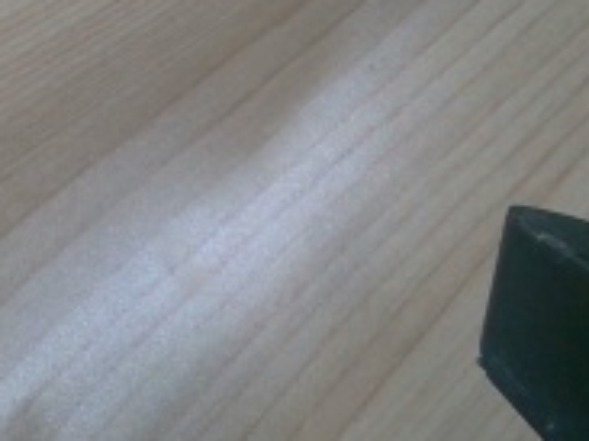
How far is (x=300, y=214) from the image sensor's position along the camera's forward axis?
15.3 centimetres

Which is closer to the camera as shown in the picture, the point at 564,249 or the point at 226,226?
the point at 564,249

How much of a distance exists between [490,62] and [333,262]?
0.226 ft

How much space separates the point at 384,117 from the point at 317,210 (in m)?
0.03

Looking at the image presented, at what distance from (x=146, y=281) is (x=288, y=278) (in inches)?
1.14

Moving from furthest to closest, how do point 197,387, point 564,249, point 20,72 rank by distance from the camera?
1. point 20,72
2. point 197,387
3. point 564,249

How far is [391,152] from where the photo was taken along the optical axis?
6.48 inches

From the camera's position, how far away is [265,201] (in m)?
0.15

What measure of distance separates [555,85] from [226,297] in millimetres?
97

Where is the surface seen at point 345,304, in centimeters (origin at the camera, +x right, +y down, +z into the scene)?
(1.0, 1.7, 14.5)

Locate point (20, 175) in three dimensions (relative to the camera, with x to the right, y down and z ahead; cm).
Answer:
(-6.0, -1.0, 14.7)

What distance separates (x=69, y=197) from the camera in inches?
5.74

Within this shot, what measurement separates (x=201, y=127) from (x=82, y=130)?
2.7 centimetres

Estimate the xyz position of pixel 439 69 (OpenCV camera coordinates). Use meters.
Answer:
(0.033, -0.036, 0.179)

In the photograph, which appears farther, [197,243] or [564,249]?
[197,243]

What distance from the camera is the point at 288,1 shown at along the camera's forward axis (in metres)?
0.18

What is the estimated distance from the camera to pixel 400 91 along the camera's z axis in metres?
0.17

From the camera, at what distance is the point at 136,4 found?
0.17 meters

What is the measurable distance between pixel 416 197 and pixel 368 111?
2.4 cm

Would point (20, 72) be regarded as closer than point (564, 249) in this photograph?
No

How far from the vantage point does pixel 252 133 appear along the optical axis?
0.16 metres

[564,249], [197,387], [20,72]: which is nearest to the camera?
[564,249]

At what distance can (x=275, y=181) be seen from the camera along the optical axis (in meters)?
0.16
